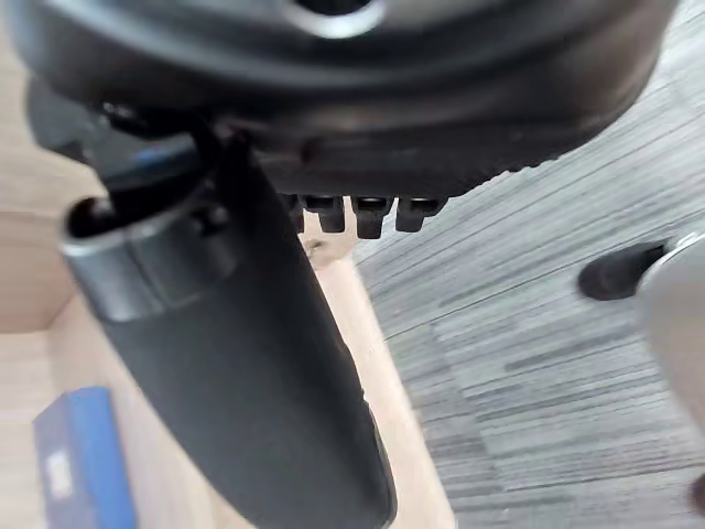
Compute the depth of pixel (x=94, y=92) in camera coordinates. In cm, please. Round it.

I'd say 5cm.

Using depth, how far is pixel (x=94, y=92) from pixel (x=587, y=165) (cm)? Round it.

Best guess: 63cm.

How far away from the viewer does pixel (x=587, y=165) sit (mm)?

I'd estimate 523mm.

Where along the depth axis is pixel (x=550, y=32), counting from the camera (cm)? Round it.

I'd estimate 4cm.

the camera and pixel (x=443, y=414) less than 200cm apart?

Yes

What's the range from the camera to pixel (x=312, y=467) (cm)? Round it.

Somewhere near 7cm.

